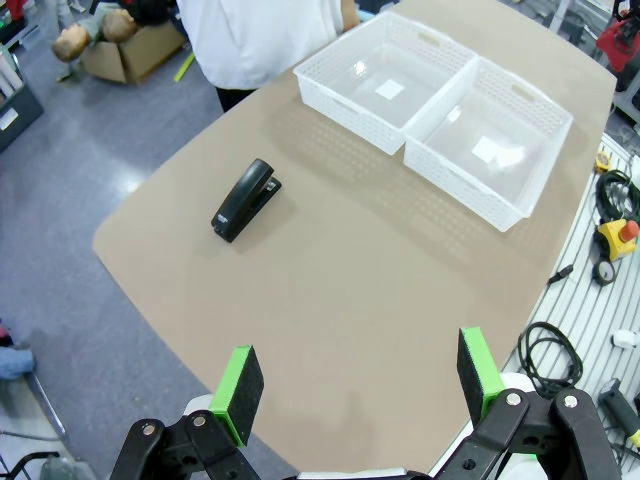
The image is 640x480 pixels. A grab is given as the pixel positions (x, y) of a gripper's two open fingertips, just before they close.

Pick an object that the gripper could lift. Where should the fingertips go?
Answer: [[226, 191], [262, 212]]

